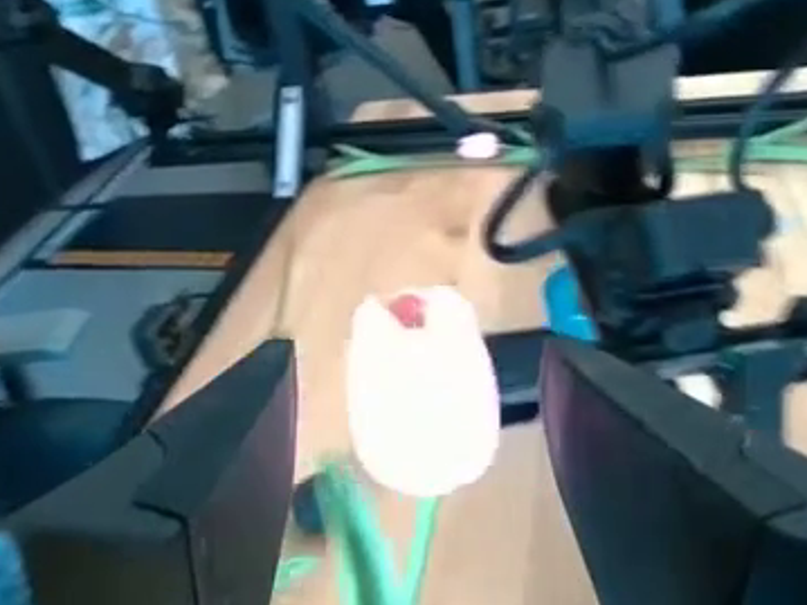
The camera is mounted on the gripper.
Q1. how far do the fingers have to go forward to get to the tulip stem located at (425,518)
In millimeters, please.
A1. 308 millimeters

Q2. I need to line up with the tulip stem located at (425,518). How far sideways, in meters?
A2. Right 0.048 meters

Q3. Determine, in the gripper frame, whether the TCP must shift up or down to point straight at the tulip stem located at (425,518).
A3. Down

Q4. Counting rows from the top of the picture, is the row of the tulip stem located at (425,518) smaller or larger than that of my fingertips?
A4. Larger

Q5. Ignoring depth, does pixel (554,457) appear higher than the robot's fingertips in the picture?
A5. No

